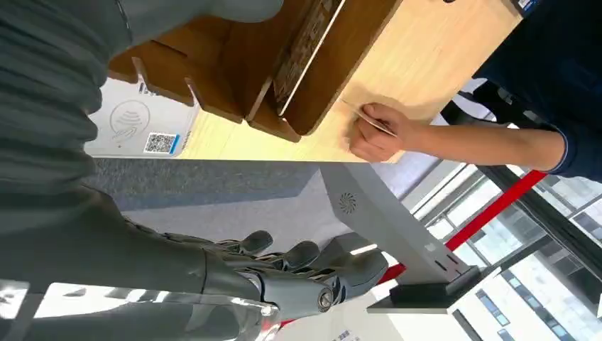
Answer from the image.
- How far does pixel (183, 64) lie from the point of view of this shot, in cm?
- 16.8 cm
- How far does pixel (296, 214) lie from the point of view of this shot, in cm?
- 236.6 cm
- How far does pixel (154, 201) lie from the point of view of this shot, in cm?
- 144.7 cm
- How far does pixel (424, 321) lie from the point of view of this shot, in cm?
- 301.3 cm
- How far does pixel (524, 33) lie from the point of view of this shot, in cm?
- 61.2 cm
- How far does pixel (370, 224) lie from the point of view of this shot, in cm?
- 121.9 cm
